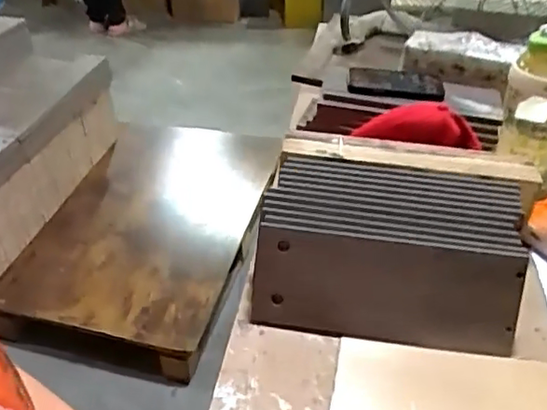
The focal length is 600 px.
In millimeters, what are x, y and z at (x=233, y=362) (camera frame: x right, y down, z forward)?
(-45, 177, 669)

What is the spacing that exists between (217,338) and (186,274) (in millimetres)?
225

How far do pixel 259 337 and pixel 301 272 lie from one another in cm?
9.3

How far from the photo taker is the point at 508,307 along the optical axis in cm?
67.7

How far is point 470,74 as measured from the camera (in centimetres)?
111.5

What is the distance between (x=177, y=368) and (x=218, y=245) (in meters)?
0.45

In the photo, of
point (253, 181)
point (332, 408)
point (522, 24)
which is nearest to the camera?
point (332, 408)

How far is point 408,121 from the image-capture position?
88.3 cm

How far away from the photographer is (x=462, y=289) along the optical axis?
67.4 centimetres

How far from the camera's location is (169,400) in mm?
1704

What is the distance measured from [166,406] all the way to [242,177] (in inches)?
53.57

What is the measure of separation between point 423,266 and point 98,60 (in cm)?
229.7

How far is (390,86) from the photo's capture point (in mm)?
1100

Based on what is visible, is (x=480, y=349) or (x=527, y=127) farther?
(x=527, y=127)

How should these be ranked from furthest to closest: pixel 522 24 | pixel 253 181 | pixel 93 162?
pixel 253 181, pixel 93 162, pixel 522 24

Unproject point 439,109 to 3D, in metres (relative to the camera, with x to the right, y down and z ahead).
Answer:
(0.240, -0.139, 0.879)

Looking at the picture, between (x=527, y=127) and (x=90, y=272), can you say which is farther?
(x=90, y=272)

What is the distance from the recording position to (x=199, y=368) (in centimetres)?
181.6

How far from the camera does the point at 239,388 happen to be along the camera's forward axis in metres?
0.64

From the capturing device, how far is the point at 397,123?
2.920 ft

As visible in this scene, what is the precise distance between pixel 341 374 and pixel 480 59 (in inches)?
27.83

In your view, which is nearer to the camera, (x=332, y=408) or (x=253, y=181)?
(x=332, y=408)

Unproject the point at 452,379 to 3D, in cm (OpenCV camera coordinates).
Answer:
(19.4, 19.0, 65.8)
